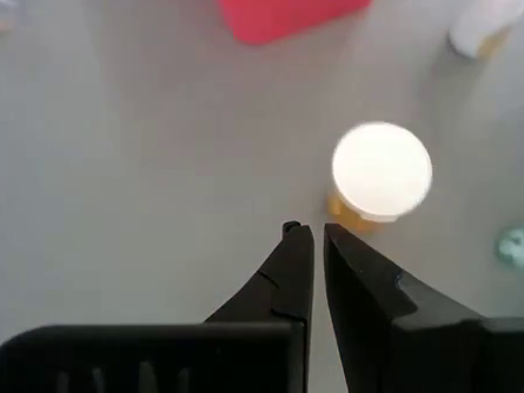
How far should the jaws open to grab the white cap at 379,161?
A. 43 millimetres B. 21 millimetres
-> A. 43 millimetres
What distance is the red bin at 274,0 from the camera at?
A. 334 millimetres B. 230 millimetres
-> B. 230 millimetres
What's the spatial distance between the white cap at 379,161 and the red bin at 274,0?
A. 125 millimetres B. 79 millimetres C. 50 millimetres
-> A. 125 millimetres
